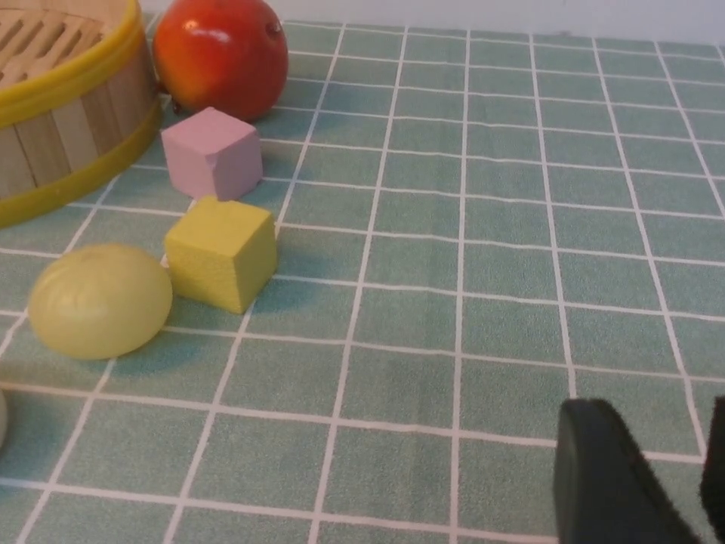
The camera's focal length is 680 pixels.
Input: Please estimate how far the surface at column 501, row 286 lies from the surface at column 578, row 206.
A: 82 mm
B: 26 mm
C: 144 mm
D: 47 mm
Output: A
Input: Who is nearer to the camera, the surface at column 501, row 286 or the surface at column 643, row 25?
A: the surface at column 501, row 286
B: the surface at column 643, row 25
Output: A
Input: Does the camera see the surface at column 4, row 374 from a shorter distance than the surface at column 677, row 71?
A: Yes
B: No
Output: A
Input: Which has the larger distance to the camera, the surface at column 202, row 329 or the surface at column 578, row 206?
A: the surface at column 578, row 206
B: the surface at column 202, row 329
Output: A
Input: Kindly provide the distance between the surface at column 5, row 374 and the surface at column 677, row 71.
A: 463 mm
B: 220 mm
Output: A
